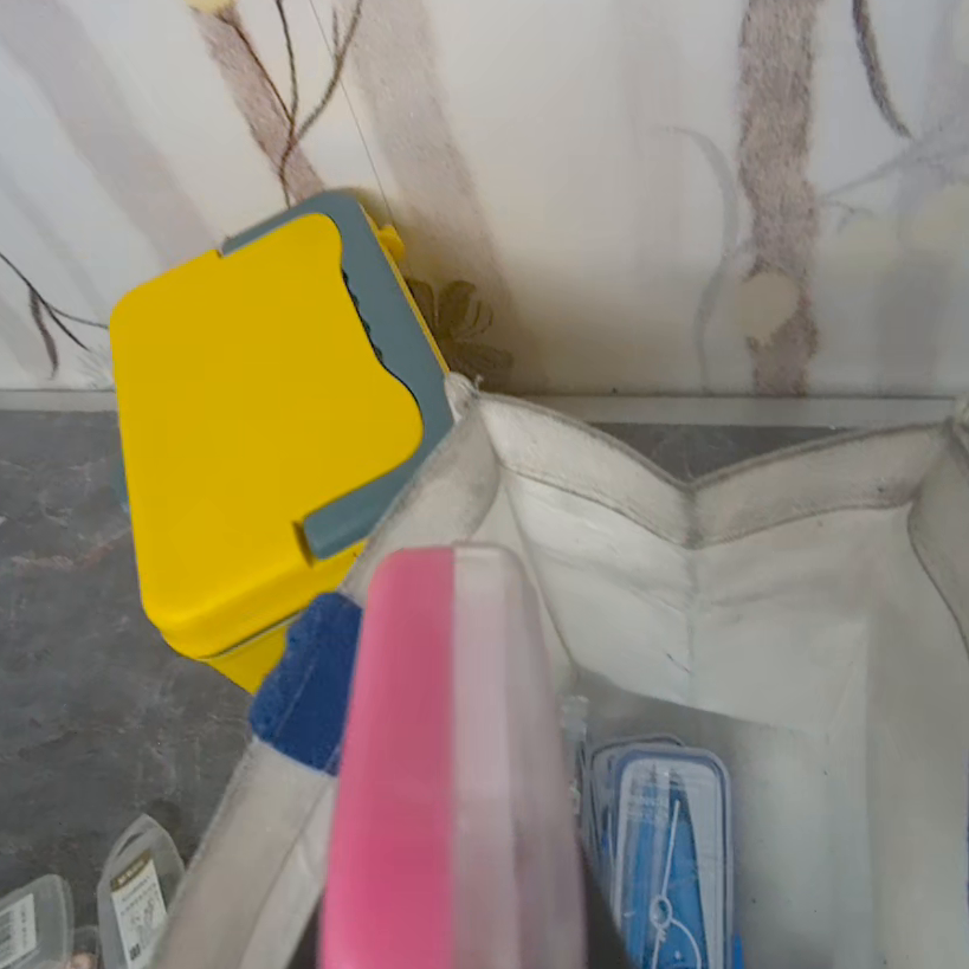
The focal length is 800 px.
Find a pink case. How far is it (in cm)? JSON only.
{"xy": [451, 904], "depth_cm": 6.0}
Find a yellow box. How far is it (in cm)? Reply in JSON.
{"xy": [270, 347], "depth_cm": 40.1}
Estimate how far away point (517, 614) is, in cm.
8.2
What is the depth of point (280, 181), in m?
0.453
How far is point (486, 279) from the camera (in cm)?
46.9
